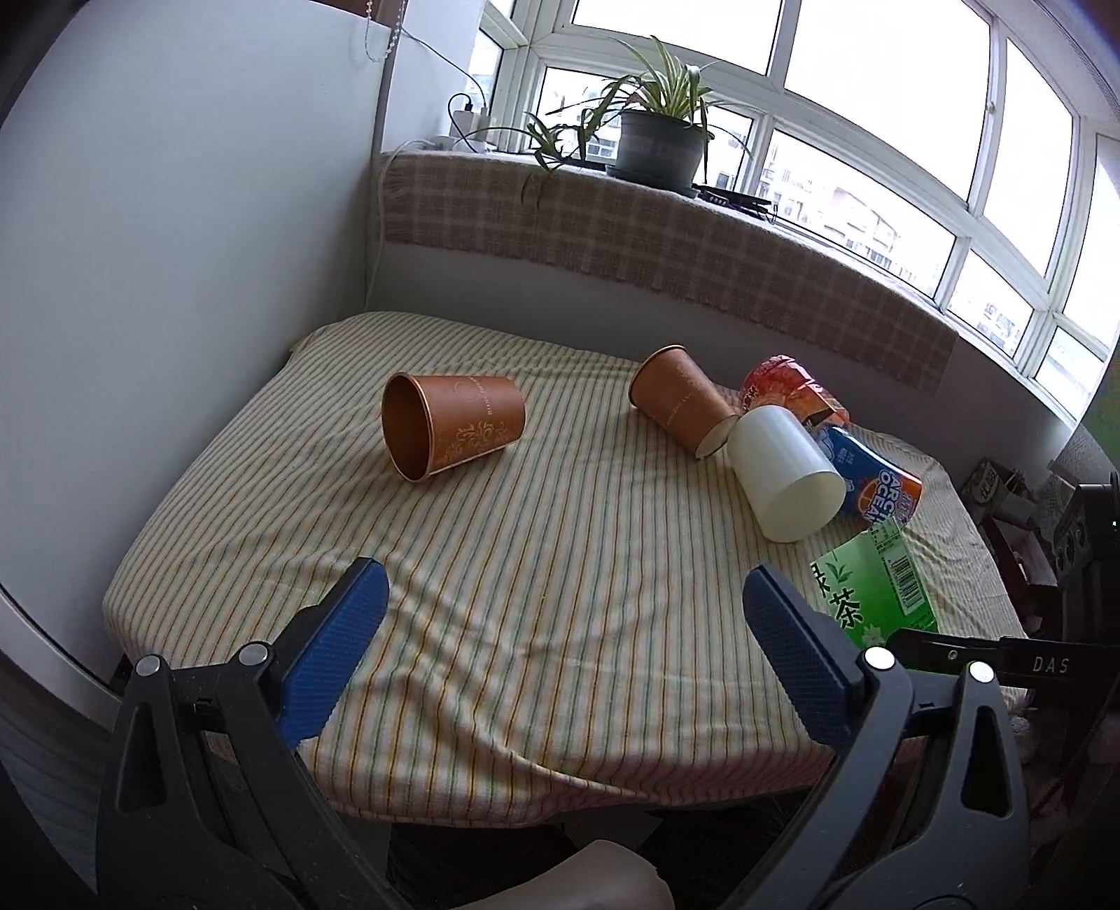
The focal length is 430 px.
- Moving a pointer leftward across the image, is the white cup at (795, 491) reached after the orange paper cup at (437, 421)?
= no
- In standard pixel coordinates, does the orange paper cup at (437, 421) have a smaller x-coordinate than the white cup at (795, 491)?
= yes
